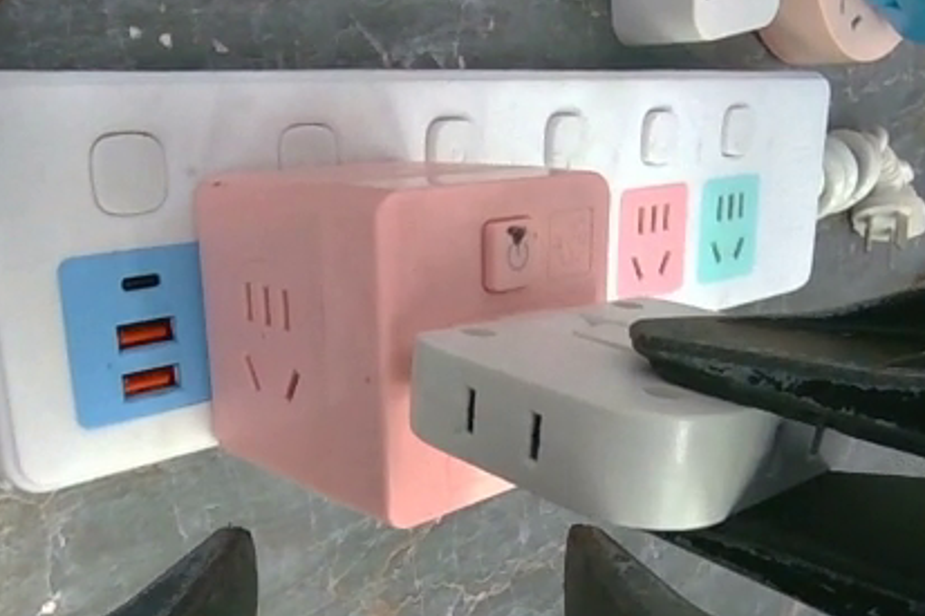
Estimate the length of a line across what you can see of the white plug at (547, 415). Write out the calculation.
Physical span ≈ 5.5 cm
Endpoints: (413, 415), (771, 415)
Span in the image = 771 - 413 = 358 px
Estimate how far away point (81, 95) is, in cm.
17.8
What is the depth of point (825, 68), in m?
0.40
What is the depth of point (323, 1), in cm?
23.7
